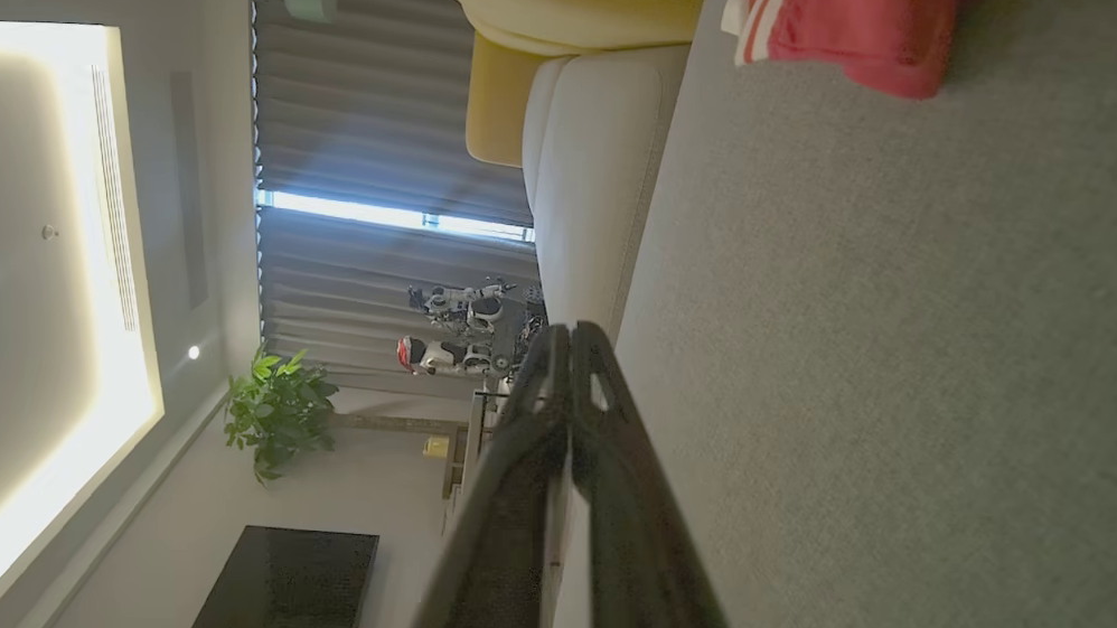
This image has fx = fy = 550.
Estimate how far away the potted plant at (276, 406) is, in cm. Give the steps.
Actual size ≈ 63.1 cm
Opposite edges: (252, 363), (301, 450)
Size in pixels = √((301 - 252)² + (450 - 363)²) = 100 px
Depth = focal length · actual size / size in pixels = 550 · 63.1 / 100 = 347.1 cm
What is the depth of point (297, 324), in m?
4.206
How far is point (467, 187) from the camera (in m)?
3.956
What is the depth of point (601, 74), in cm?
91.8
